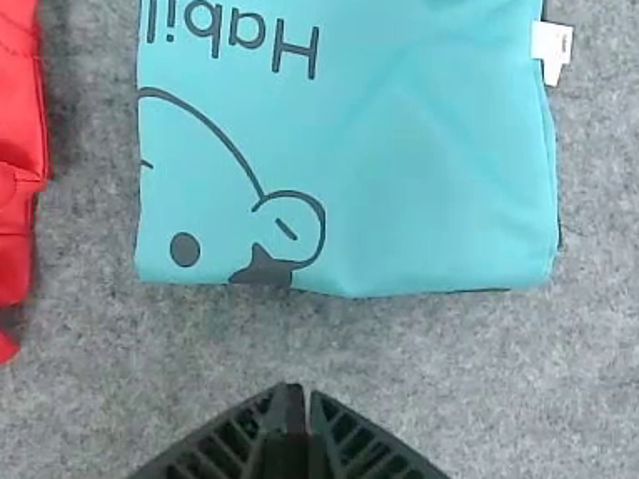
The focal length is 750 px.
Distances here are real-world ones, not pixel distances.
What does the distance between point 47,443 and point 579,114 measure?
0.254 meters

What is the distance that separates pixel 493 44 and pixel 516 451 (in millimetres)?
162

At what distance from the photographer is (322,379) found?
0.949 feet

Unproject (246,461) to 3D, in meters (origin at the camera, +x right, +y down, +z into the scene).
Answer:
(-0.012, 0.035, 0.118)

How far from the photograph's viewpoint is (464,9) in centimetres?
28.2

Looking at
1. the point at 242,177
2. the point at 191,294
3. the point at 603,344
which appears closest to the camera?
the point at 242,177

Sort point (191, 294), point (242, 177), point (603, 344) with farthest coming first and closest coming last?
point (603, 344) → point (191, 294) → point (242, 177)

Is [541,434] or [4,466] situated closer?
[4,466]

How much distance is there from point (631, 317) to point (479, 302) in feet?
0.239

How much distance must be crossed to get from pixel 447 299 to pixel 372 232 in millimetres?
65

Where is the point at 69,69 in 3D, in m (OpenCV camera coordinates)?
(-0.091, -0.062, 0.285)

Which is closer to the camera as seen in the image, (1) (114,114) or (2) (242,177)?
(2) (242,177)

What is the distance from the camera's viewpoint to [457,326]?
306mm

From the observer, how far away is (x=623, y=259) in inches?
12.88

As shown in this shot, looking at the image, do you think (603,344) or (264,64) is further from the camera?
(603,344)

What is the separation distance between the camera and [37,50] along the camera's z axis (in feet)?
0.838

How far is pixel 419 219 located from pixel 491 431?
0.102m

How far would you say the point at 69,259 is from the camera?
0.276 meters

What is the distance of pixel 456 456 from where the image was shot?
0.977 feet

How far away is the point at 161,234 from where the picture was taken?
0.239 m

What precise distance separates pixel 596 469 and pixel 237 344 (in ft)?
0.532

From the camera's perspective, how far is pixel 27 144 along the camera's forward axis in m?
0.252

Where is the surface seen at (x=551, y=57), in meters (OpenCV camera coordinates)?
(0.085, -0.067, 0.277)
